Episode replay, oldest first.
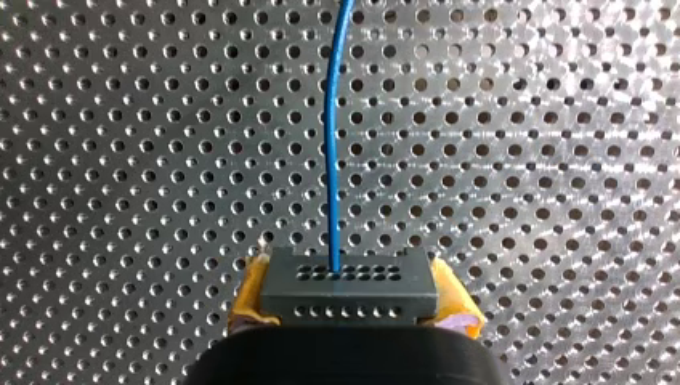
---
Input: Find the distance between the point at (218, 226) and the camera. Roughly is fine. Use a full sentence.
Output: The distance between the lens and the point at (218, 226) is 33 centimetres.
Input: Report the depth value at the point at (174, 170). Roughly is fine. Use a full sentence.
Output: The camera is separated from the point at (174, 170) by 33 centimetres.
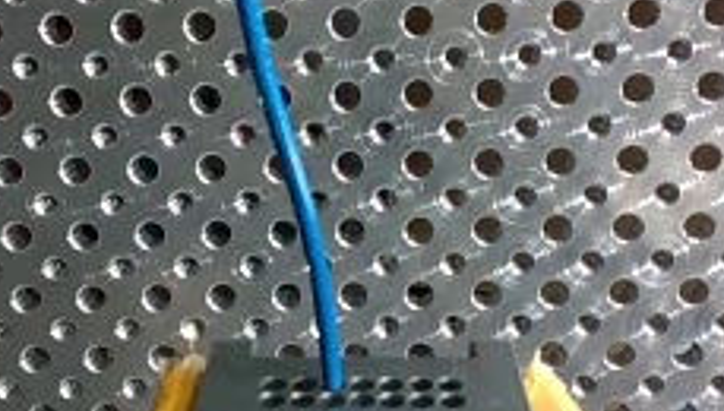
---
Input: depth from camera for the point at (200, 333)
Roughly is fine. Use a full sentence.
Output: The range from the camera to the point at (200, 333) is 29 centimetres.
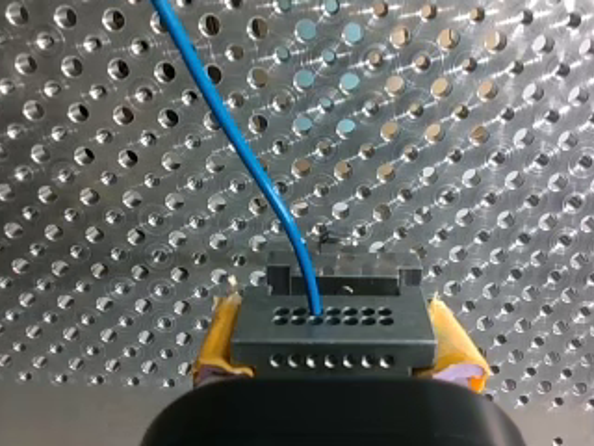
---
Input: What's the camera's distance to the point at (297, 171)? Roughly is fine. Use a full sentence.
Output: From where the picture was taken, the point at (297, 171) is about 27 centimetres away.
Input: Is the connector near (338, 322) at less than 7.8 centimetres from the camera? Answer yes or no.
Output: no
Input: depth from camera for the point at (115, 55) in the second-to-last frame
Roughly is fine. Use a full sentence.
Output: The picture puts the point at (115, 55) in the second-to-last frame at a depth of 27 centimetres.
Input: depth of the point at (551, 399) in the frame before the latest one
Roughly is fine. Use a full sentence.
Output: Looking through the camera, the point at (551, 399) in the frame before the latest one is about 12 centimetres away.
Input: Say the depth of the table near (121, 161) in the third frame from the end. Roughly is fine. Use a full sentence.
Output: The table near (121, 161) in the third frame from the end has a depth from the camera of 33 centimetres.
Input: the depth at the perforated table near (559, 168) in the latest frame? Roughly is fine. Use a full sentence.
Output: In camera coordinates, the perforated table near (559, 168) in the latest frame has a depth of 26 centimetres.
